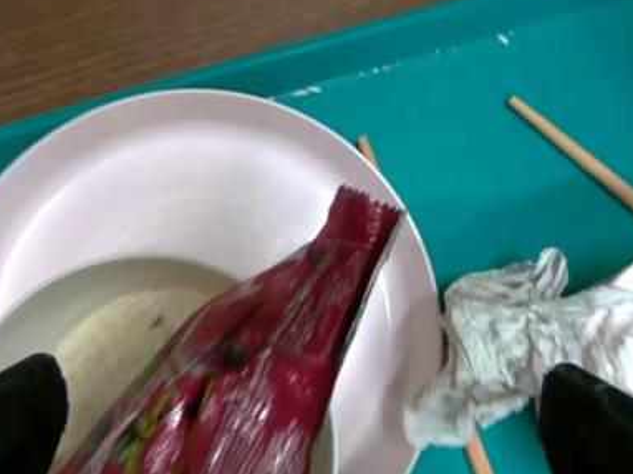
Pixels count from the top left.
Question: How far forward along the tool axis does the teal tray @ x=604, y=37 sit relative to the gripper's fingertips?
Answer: I'd say 190 mm.

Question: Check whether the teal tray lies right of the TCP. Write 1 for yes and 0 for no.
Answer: 1

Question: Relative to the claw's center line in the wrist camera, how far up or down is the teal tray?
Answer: Looks like 27 mm up.

